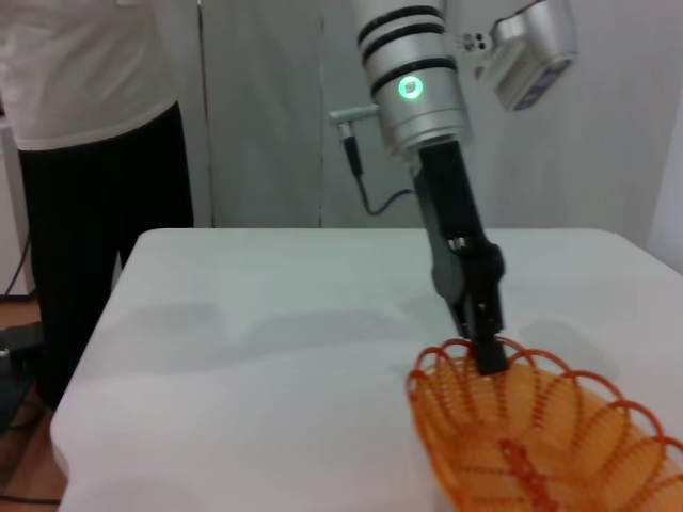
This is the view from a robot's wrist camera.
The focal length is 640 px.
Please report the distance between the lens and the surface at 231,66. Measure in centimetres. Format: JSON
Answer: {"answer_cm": 146.7}
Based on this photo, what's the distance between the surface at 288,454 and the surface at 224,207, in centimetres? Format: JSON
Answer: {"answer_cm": 125.5}
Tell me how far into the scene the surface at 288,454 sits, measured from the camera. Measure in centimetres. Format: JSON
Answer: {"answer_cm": 41.7}
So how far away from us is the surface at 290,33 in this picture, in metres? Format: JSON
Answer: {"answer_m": 1.428}
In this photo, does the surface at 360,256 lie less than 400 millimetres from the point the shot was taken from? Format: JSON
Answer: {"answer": false}
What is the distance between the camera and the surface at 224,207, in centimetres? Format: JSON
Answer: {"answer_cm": 161.6}
